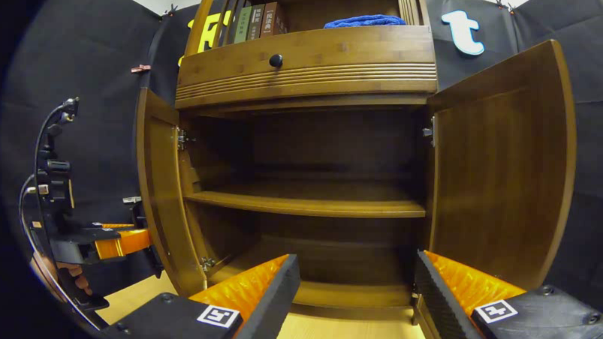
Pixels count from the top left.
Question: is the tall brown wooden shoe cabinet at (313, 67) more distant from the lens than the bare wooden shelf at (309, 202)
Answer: no

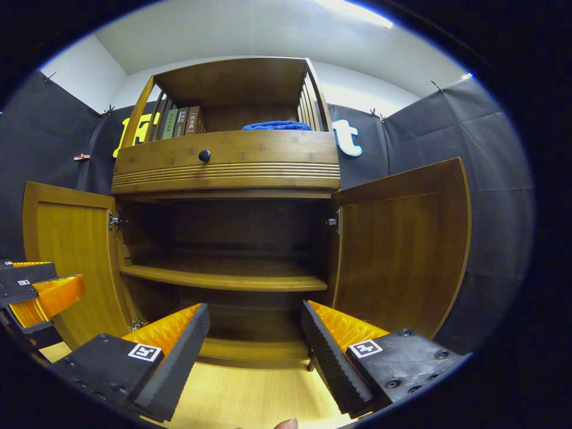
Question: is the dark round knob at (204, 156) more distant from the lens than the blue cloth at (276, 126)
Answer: no

